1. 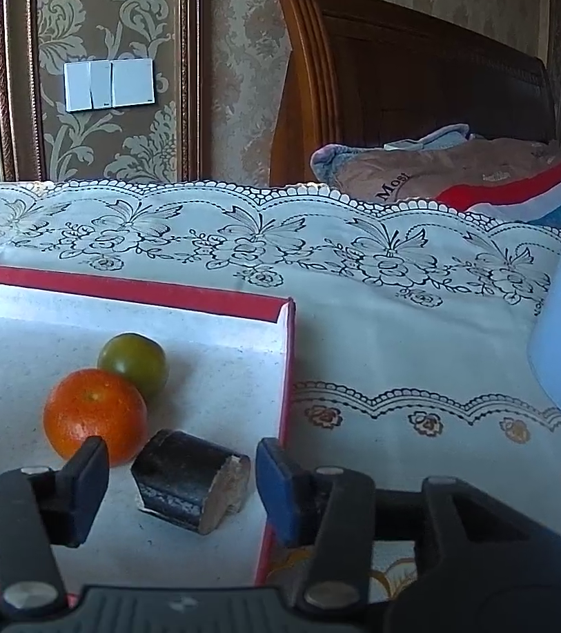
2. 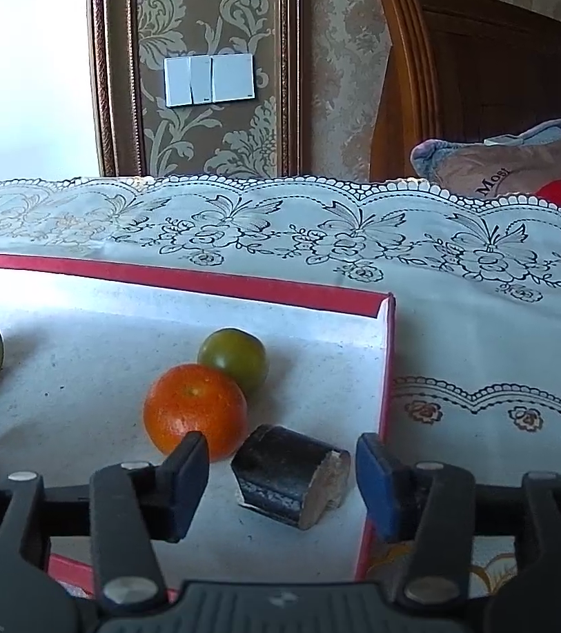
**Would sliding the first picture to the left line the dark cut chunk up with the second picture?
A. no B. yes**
A

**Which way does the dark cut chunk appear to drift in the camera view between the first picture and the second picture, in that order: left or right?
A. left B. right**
B

